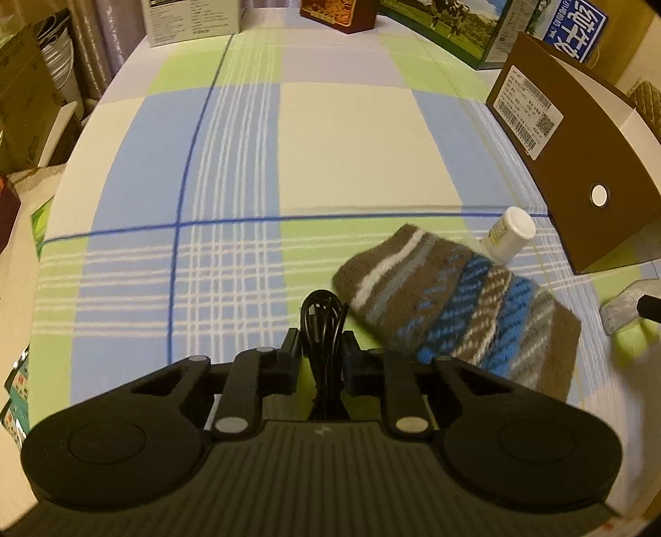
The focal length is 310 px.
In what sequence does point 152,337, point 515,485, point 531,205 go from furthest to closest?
point 531,205 → point 152,337 → point 515,485

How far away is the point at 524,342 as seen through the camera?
12.6 cm

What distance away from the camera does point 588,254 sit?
201 millimetres

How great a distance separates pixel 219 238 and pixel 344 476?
17.3 cm

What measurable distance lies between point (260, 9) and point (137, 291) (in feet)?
1.646

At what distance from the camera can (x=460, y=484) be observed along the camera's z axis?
0.041 m

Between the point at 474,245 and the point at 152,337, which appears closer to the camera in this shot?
the point at 152,337

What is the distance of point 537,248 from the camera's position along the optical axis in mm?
227

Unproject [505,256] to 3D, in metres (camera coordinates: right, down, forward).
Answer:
(0.132, -0.005, 0.195)

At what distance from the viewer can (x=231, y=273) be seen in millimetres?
185

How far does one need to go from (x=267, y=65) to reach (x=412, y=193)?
0.731 ft

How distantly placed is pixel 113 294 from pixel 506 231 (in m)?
0.263

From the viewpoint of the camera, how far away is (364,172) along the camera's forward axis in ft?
0.765

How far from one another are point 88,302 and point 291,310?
140 millimetres

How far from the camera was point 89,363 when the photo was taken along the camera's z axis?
144mm

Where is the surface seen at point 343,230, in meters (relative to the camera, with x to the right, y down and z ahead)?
(0.014, -0.022, 0.208)

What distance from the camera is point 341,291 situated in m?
0.153

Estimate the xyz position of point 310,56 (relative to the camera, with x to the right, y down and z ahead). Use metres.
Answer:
(-0.015, -0.248, 0.311)

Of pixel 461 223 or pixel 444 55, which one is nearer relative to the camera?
pixel 461 223

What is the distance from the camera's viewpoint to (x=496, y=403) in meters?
0.062

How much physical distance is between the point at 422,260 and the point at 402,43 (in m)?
0.389

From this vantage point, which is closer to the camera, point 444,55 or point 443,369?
point 443,369

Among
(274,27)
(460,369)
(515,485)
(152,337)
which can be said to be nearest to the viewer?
(515,485)
